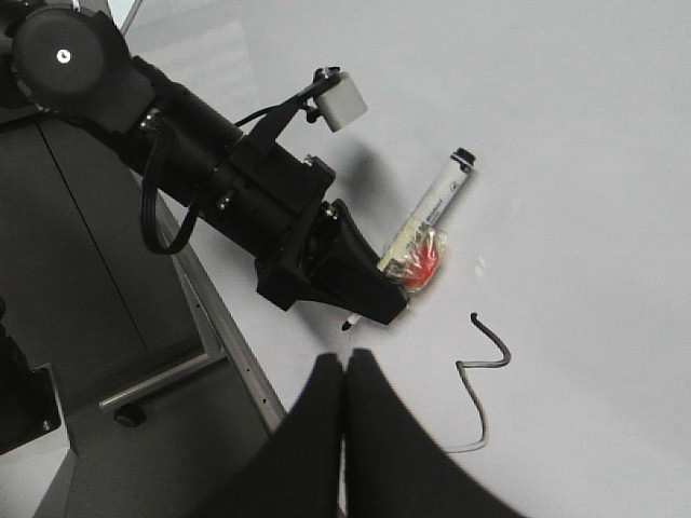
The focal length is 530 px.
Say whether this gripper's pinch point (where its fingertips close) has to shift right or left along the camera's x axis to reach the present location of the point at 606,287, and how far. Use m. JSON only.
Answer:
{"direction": "right", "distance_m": 0.127}

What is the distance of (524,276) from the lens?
0.295 metres

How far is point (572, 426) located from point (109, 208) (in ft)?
3.723

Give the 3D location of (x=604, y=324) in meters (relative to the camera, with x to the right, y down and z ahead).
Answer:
(0.126, 0.038, 0.263)

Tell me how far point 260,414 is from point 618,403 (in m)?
0.249

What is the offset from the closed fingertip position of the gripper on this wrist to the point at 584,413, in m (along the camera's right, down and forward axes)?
(0.115, 0.050, 0.145)

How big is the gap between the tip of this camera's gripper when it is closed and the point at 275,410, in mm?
297

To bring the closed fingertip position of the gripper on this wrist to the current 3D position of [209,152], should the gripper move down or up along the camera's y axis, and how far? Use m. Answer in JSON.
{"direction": "up", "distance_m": 0.084}

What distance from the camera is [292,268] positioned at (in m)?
0.283

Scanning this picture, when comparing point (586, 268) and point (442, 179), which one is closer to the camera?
point (586, 268)

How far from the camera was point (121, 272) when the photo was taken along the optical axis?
123.3 centimetres

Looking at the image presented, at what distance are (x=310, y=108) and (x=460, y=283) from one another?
0.139 m

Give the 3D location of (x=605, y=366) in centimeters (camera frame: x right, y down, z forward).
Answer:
(12.5, 5.8, 26.0)

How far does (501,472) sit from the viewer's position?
28.7 centimetres

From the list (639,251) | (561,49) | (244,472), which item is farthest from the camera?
(561,49)

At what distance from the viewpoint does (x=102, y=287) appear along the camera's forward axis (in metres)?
1.234

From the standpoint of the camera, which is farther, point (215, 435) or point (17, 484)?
point (215, 435)

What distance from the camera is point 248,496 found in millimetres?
64

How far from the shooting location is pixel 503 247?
1.005 feet

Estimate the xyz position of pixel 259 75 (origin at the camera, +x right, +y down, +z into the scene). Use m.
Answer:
(-0.084, -0.160, 0.492)

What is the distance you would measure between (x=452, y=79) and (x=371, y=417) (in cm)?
30.4

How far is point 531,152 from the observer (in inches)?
11.97

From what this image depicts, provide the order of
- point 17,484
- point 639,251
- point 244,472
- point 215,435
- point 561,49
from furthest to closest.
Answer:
point 215,435 → point 17,484 → point 561,49 → point 639,251 → point 244,472

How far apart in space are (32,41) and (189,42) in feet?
1.160

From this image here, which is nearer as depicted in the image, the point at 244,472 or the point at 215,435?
the point at 244,472

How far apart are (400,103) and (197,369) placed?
1111 millimetres

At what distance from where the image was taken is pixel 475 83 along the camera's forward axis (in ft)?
1.103
